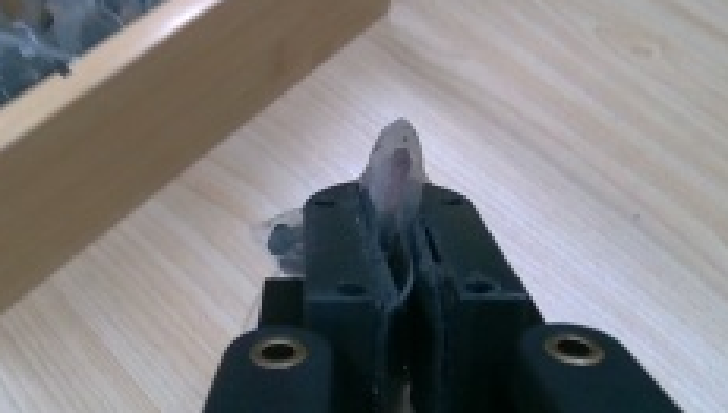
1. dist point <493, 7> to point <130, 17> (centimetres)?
17.3 cm
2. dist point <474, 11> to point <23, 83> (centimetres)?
20.6 cm
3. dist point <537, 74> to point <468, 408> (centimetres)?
25.5 cm
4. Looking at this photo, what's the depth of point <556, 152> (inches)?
11.6 in
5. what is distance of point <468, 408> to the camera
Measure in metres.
0.080 m
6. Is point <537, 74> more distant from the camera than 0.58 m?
no
